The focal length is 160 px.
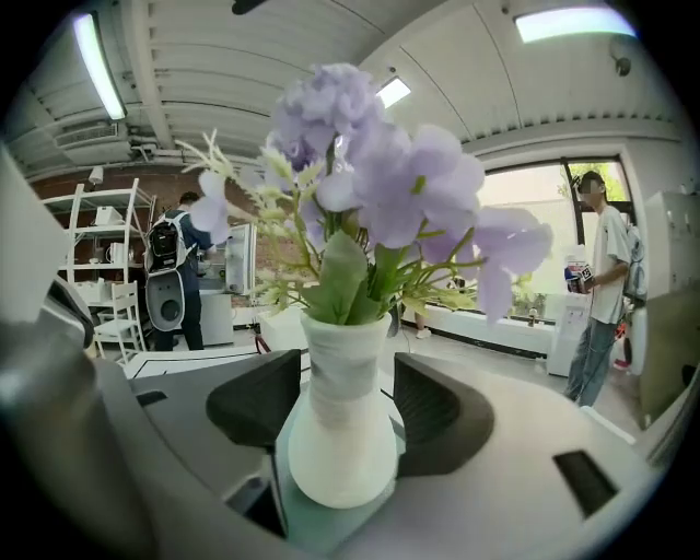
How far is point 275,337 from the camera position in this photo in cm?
31.6

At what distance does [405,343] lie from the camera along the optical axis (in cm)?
210.9

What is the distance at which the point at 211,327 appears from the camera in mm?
1648

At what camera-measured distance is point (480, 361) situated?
4.856 ft

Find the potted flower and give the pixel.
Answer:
(341, 438)

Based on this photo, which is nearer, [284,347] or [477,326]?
[284,347]

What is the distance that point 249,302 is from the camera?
236.9 centimetres

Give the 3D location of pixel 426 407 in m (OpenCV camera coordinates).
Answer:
(0.036, 0.063, 0.062)

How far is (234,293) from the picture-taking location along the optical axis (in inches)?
63.91

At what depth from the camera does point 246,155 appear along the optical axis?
6.970ft

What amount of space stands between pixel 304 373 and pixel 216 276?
230.2cm

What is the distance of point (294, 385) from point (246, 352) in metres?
0.429

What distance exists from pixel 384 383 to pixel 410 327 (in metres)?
2.668

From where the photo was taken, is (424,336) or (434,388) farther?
(424,336)

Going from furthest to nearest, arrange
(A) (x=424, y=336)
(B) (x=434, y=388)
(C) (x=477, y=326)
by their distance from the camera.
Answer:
(A) (x=424, y=336) > (C) (x=477, y=326) > (B) (x=434, y=388)

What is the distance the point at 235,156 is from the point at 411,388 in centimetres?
288.4

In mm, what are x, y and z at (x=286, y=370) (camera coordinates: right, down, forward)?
(-32, 48, 74)

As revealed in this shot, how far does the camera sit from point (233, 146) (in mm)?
1822
